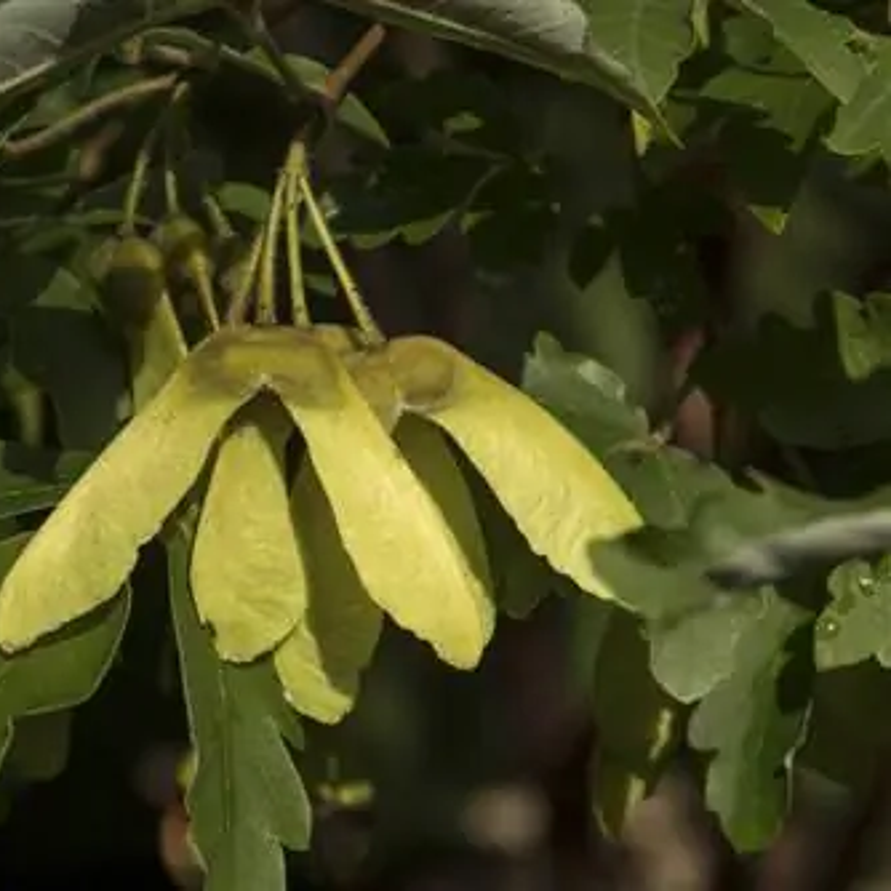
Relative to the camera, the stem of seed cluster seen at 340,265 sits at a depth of 0.402 m.
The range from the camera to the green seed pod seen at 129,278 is 0.431 m.
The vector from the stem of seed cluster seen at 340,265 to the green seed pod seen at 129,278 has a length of 0.036 m.
